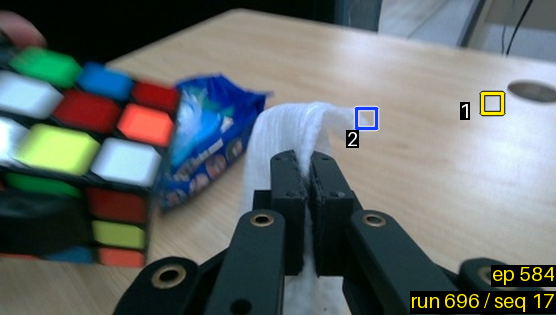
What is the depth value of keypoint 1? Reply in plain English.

The depth is 31.0 cm.

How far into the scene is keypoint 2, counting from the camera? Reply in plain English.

Roughly 30.7 cm from the viewpoint.

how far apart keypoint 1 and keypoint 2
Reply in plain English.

Looks like 14.1 cm.

